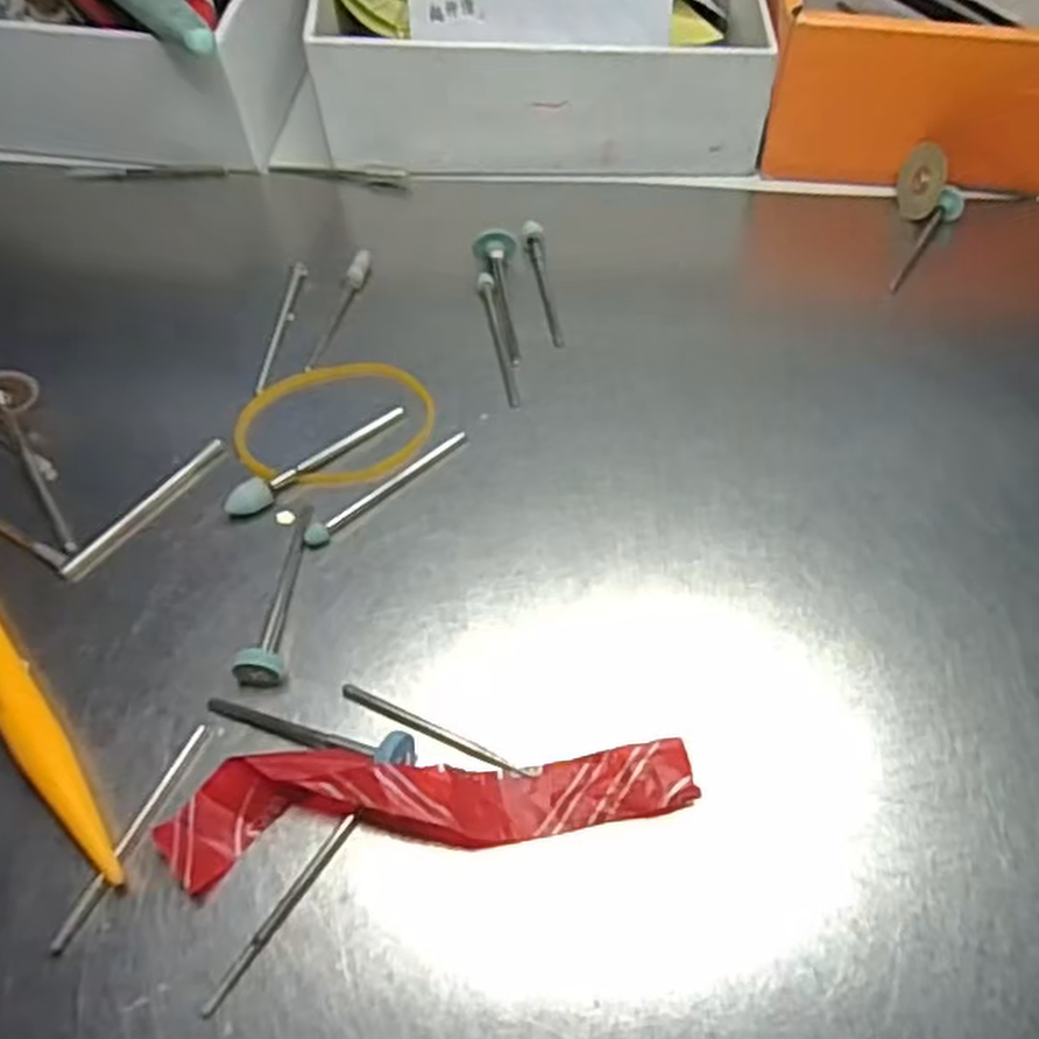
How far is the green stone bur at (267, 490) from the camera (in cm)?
21.7
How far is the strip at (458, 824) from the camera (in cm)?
17.3
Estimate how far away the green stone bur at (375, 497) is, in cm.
21.5
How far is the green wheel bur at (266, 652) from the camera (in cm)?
19.7
